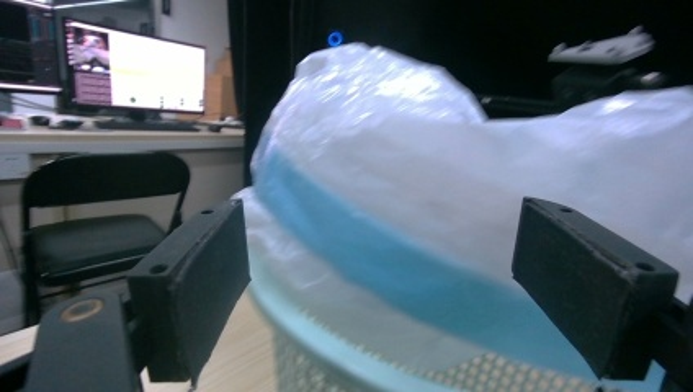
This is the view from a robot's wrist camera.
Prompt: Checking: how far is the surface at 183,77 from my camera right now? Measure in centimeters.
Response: 188.9cm.

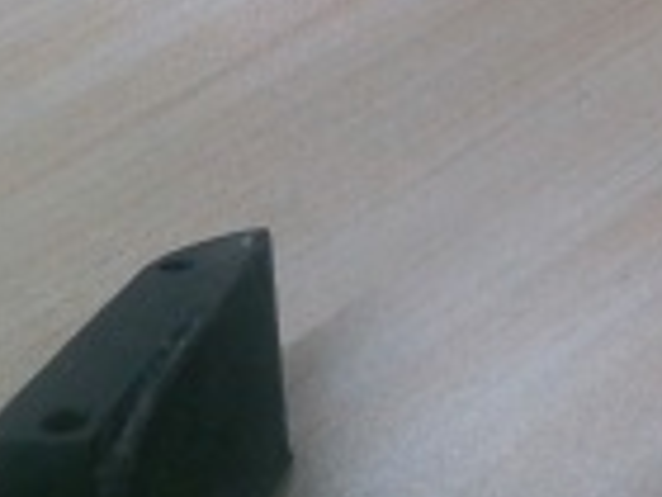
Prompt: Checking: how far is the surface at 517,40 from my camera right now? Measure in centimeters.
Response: 13.5cm.

